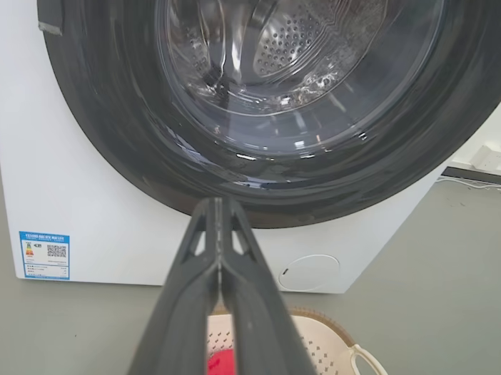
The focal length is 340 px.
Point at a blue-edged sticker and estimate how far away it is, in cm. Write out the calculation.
Pixel: (44, 247)
Endpoints: (22, 255), (68, 256)
Size in the image = √((68 − 22)² + (256 − 255)²) = 46 px
Actual size ≈ 6.2 cm
Depth = focal length × actual size / size in the image = 340 × 6.2 / 46 = 45.8 cm
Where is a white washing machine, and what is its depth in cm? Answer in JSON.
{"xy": [263, 58], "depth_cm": 38.7}
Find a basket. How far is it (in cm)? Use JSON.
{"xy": [333, 348], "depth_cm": 44.6}
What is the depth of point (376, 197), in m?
0.436
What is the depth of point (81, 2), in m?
0.284
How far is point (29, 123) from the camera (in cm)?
36.6
